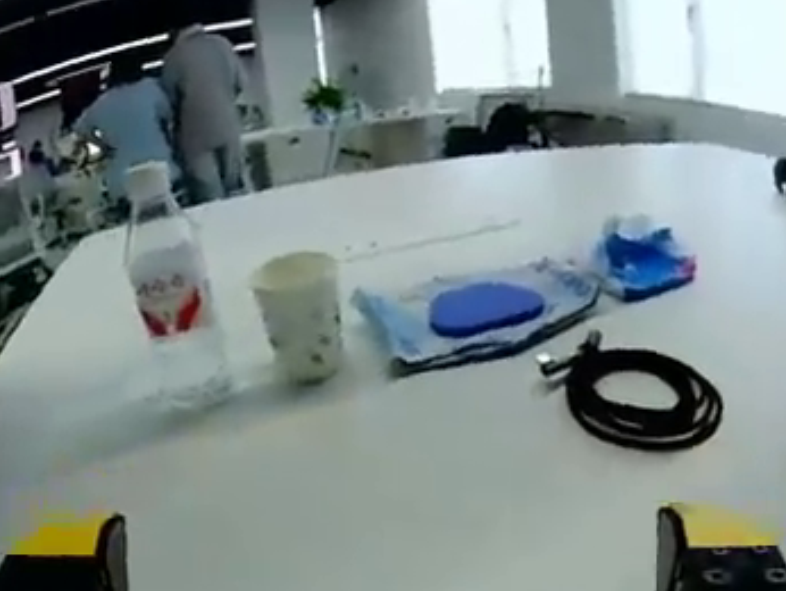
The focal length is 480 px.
- Jaw opening for the paper cup @ (291, 305)? Answer in a sentence.
- My estimate is 5.3 cm.
- Guess the length of the paper cup @ (291, 305). Tell me briefly.
- 10.2 cm.
- What's the depth of the paper cup @ (291, 305) in this frame? Tell me briefly.
- 31.9 cm from the camera.
